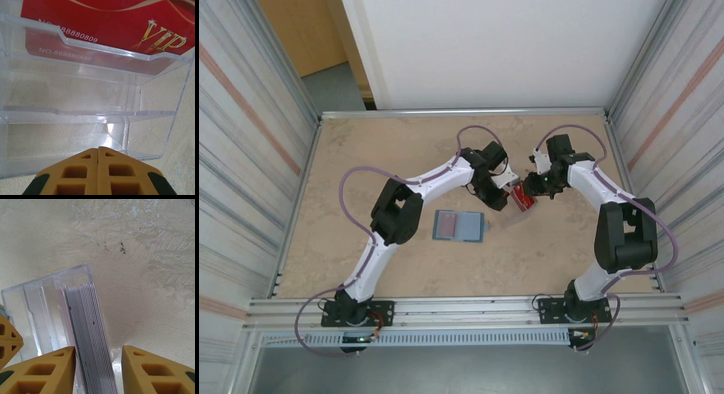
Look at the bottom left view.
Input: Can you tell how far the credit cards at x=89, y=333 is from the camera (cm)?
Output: Close to 9.2 centimeters.
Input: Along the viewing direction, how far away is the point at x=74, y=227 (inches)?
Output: That's 6.7 inches.
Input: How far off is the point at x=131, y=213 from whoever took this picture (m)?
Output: That's 0.151 meters.
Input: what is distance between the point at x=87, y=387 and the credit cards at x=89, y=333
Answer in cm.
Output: Looks like 3.2 centimeters.
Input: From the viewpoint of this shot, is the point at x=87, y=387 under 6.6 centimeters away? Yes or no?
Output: No
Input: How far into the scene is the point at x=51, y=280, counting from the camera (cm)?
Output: 18.6 centimeters, roughly.
